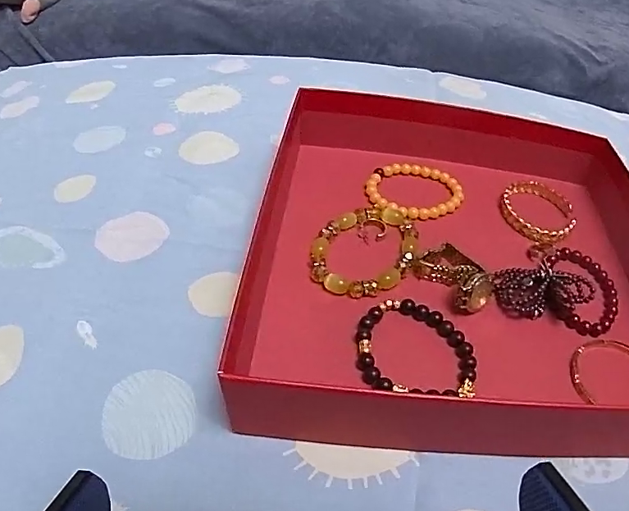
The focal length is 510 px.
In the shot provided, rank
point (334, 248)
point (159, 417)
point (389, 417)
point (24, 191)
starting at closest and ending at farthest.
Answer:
point (389, 417) < point (159, 417) < point (334, 248) < point (24, 191)

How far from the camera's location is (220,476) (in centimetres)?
19.5

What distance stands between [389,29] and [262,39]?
0.229 meters

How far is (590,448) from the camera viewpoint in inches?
7.71

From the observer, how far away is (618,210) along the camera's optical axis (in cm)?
30.9

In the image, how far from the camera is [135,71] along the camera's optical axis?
497mm

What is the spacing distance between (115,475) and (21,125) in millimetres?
377

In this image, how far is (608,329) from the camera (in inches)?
10.14

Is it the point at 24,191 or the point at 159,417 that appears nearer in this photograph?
the point at 159,417

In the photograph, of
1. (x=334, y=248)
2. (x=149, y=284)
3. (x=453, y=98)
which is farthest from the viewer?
(x=453, y=98)

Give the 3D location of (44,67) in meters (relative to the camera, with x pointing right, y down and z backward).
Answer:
(-0.328, -0.242, -0.531)

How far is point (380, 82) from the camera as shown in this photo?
480 mm

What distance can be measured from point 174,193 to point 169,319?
0.110 m

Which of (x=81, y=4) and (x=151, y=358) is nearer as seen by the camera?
(x=151, y=358)

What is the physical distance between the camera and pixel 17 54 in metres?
0.874

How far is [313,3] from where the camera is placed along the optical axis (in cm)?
85.8

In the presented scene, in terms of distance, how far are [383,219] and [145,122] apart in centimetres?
23.1

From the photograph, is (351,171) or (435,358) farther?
(351,171)

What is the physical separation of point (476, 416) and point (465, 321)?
85mm

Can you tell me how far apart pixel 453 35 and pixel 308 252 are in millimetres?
730

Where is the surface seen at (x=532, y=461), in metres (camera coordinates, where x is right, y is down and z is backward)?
(0.101, 0.092, -0.203)

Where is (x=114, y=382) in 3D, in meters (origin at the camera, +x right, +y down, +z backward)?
(-0.097, 0.060, -0.226)

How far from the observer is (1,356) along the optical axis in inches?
9.16
